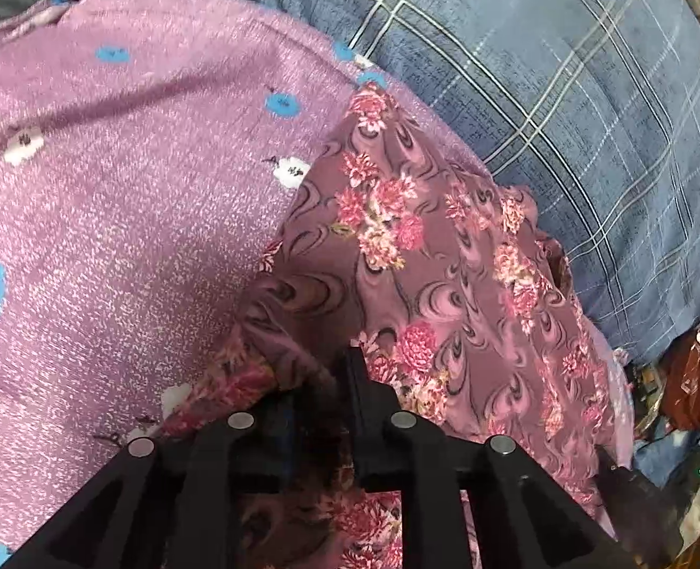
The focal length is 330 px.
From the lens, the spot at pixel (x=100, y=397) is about 0.071 m away.
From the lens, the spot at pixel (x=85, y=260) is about 0.079 m away.
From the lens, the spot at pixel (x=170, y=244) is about 0.097 m away.
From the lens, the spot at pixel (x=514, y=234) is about 0.216 m away.
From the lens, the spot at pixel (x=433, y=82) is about 0.185 m away.
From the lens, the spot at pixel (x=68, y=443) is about 0.059 m away.
